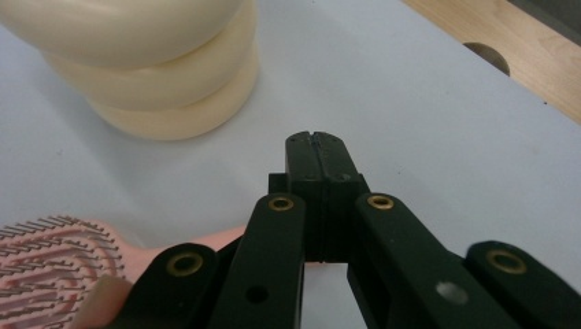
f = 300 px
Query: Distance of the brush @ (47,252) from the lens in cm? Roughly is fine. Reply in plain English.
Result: Roughly 15 cm from the viewpoint.
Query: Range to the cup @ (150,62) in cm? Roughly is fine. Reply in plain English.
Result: About 12 cm.
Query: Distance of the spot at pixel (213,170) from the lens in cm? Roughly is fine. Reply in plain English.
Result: It's roughly 18 cm from the lens.
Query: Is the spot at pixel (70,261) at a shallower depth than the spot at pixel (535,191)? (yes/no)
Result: Yes
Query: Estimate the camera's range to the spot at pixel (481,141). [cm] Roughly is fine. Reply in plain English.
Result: Looks like 20 cm.
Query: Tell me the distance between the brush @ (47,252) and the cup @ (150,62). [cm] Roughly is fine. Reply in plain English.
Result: It comes to 11 cm.
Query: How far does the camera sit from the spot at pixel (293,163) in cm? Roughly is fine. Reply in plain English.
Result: 9 cm.
